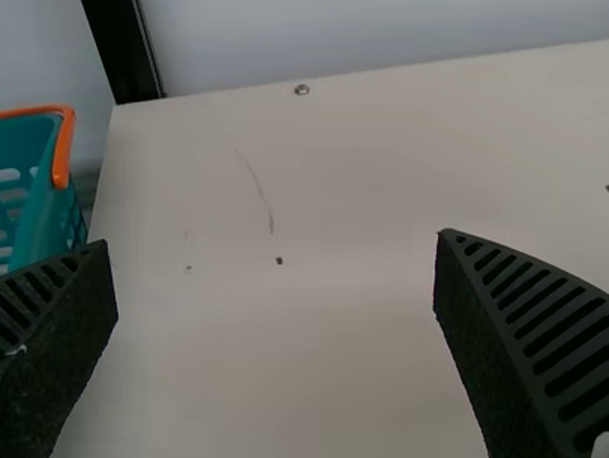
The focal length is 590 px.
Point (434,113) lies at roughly 49 centimetres from the camera.
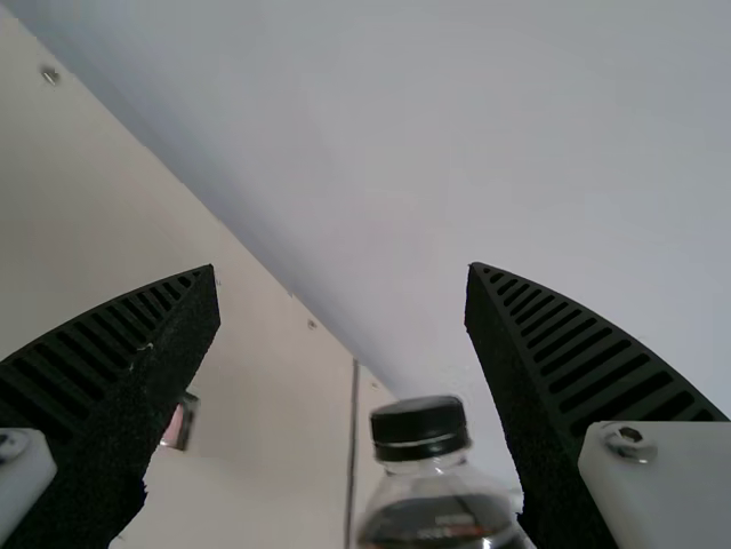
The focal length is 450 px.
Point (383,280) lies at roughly 70 centimetres from the camera.
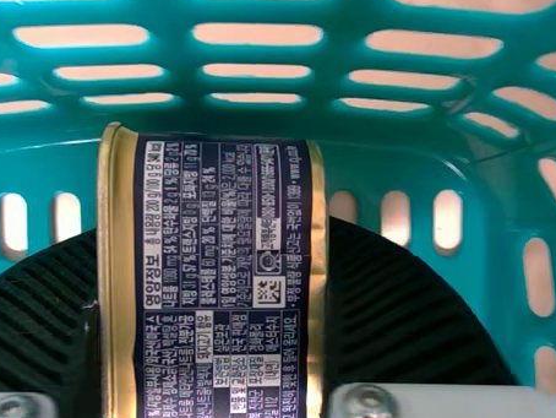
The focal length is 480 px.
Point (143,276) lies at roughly 10 centimetres from the camera.
